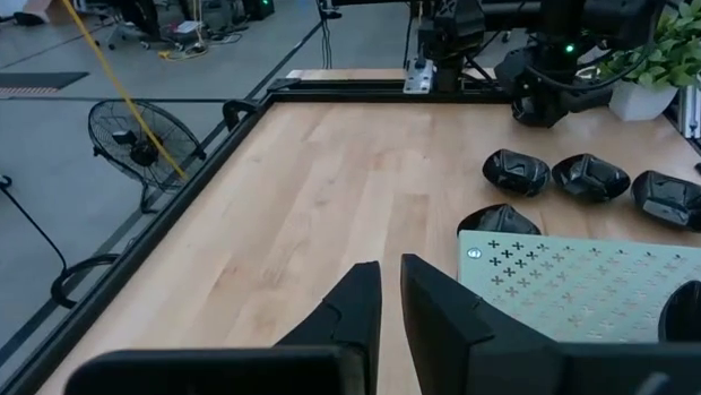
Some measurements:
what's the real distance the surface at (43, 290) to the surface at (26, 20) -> 579.8 cm
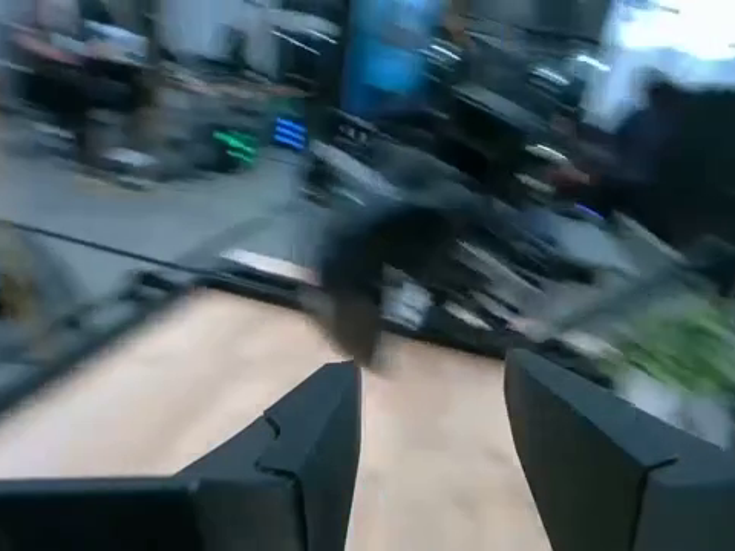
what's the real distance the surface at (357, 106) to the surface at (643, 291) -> 83.9 cm
